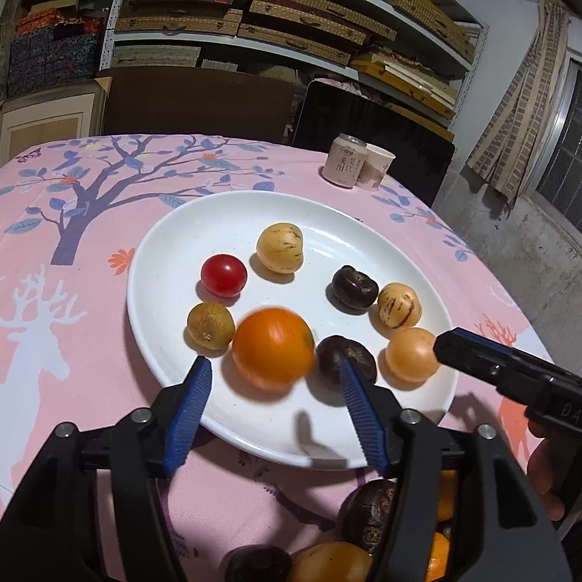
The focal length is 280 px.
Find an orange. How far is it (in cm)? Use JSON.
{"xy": [272, 347], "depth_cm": 13.2}
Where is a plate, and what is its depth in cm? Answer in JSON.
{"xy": [172, 250], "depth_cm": 19.6}
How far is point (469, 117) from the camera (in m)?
1.120
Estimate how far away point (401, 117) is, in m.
1.067
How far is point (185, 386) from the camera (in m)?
0.093
